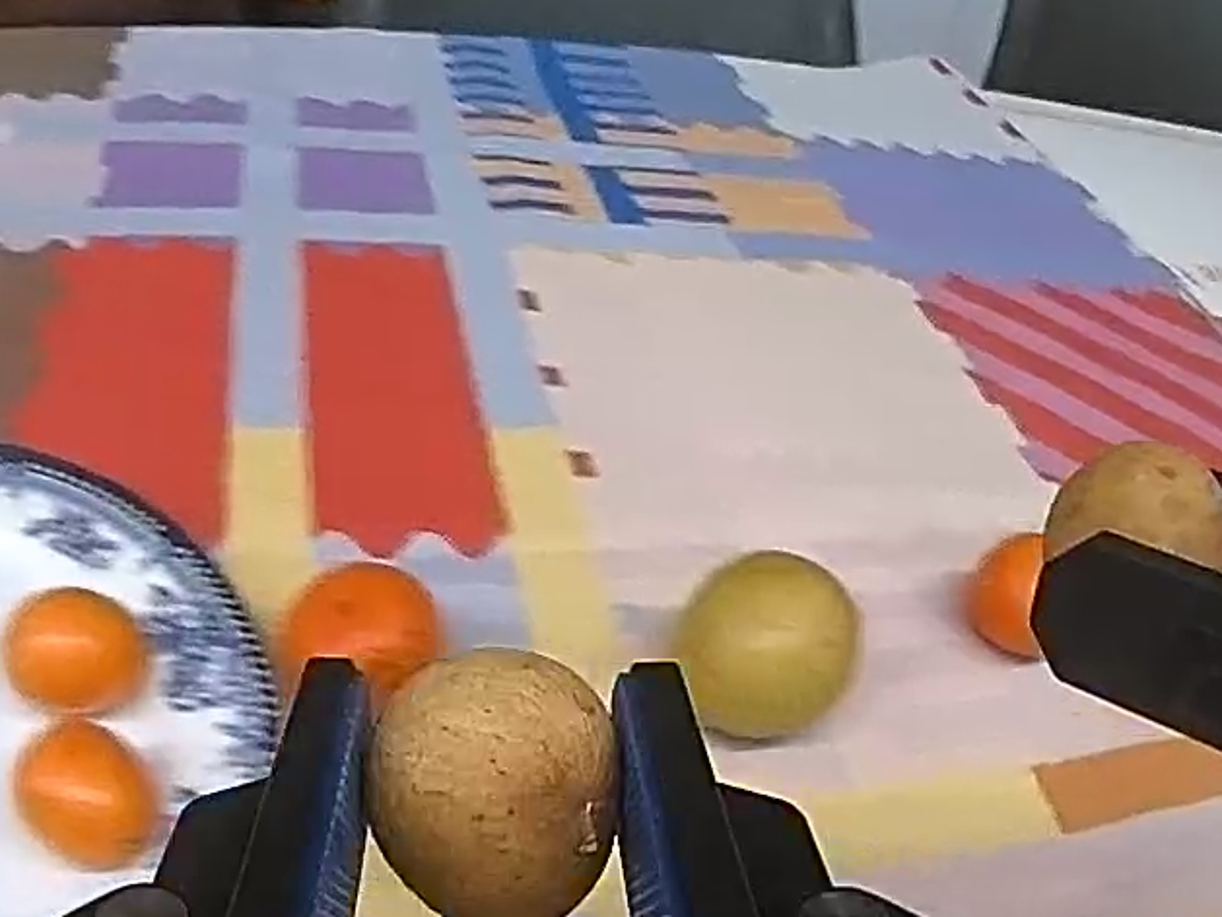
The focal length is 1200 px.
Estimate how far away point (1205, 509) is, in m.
0.13
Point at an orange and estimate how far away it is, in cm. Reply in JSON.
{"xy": [76, 655], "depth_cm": 26.9}
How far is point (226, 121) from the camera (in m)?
0.57
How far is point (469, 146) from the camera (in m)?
0.58
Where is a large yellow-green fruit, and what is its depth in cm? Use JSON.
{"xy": [768, 638], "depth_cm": 28.7}
